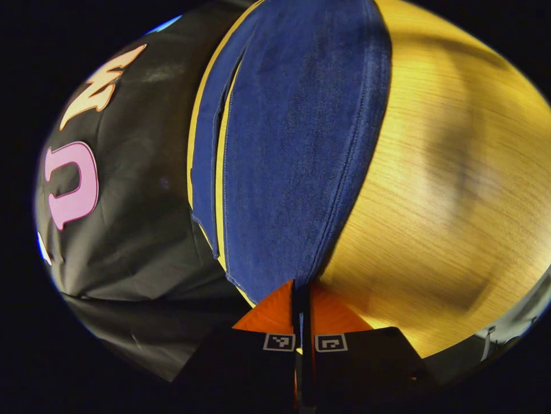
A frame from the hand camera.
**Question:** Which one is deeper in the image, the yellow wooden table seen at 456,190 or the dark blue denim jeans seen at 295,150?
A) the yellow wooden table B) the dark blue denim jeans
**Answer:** B) the dark blue denim jeans

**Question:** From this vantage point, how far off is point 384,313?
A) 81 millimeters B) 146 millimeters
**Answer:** A) 81 millimeters

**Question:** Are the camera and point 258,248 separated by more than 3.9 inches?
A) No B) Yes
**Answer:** B) Yes

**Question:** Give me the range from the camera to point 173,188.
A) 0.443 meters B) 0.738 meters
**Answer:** B) 0.738 meters

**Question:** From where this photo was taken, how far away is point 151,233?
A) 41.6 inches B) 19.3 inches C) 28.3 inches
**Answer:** C) 28.3 inches

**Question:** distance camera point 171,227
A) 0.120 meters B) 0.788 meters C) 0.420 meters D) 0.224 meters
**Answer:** B) 0.788 meters

